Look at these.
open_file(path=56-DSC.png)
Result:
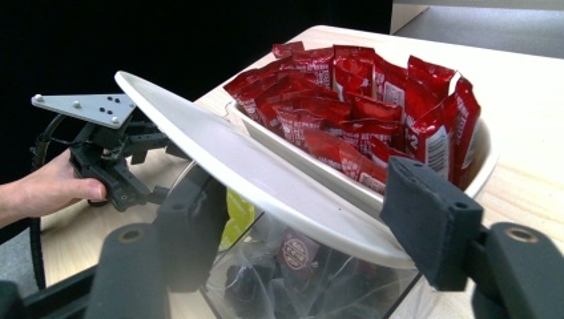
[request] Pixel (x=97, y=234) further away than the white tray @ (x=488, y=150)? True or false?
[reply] true
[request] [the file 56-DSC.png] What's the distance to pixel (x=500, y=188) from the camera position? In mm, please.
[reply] 252 mm
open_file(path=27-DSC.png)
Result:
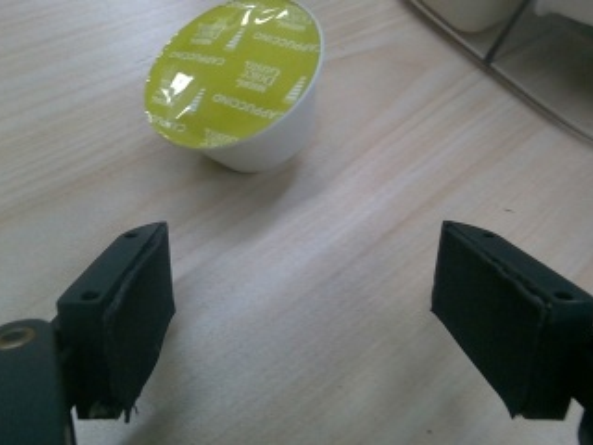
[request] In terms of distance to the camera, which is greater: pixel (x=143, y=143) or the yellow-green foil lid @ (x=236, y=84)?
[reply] pixel (x=143, y=143)
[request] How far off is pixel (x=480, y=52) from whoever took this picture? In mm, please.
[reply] 180 mm
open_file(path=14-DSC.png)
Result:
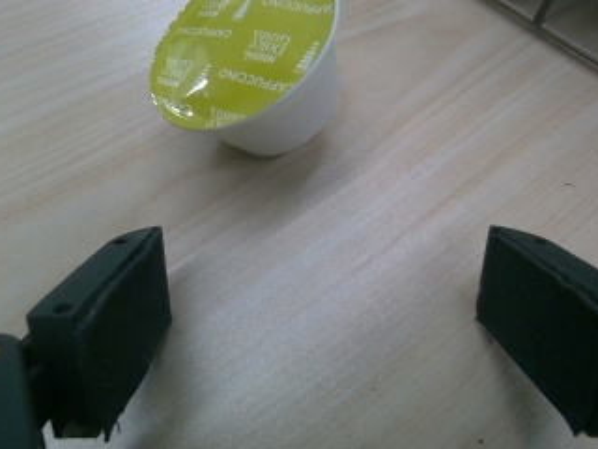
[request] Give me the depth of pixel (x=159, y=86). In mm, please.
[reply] 109 mm
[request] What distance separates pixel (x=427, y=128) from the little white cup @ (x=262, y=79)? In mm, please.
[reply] 62 mm
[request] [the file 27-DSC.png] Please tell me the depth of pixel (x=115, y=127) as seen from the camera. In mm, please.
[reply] 138 mm
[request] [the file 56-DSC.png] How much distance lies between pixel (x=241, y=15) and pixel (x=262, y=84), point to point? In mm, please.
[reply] 886 mm
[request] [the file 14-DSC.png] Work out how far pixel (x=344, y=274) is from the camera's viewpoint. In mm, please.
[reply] 110 mm
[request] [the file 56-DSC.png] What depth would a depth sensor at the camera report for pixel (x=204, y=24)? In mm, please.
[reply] 885 mm
